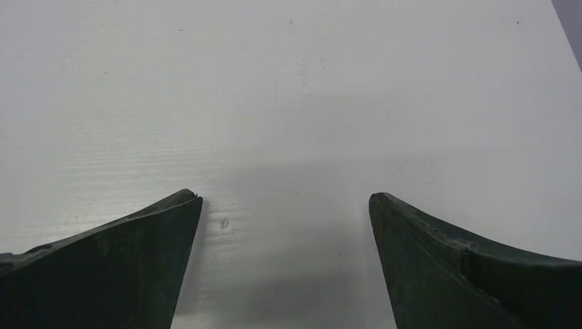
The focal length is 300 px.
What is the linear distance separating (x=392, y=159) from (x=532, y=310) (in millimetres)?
133

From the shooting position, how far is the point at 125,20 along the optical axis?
187mm

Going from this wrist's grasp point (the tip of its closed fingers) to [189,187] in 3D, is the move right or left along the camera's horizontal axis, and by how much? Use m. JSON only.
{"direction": "left", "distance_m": 0.052}

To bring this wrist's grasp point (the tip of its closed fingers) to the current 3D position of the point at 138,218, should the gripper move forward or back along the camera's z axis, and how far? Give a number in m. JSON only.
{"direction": "back", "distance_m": 0.049}

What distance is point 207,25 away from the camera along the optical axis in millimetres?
194

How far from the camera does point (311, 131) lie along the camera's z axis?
182mm

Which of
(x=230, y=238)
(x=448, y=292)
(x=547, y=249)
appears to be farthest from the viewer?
(x=547, y=249)

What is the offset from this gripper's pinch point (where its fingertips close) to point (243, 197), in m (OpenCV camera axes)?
(-0.023, 0.001, 0.016)

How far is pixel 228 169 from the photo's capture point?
0.554ft

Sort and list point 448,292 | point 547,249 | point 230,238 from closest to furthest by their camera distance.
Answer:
point 448,292, point 230,238, point 547,249

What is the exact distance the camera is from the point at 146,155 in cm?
16.5

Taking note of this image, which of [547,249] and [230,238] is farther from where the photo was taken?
[547,249]

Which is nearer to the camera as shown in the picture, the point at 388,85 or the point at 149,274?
the point at 149,274

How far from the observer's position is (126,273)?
0.084 m

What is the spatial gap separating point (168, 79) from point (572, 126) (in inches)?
10.92

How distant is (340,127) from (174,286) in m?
0.126

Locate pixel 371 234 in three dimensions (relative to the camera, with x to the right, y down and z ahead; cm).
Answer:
(4.7, 4.1, 16.8)

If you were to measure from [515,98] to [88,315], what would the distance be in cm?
26.4

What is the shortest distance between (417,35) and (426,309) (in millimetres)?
192

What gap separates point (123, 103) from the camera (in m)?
0.172

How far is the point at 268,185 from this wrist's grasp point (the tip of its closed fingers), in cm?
2.2

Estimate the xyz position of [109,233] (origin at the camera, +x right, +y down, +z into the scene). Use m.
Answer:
(-0.054, 0.021, 0.088)

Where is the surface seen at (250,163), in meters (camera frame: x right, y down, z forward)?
(-0.022, 0.000, 0.171)

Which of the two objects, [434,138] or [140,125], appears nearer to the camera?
[140,125]

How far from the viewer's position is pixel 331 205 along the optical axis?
0.170 meters

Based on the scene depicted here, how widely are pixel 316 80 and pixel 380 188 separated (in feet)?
0.261

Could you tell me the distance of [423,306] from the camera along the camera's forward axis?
0.304ft
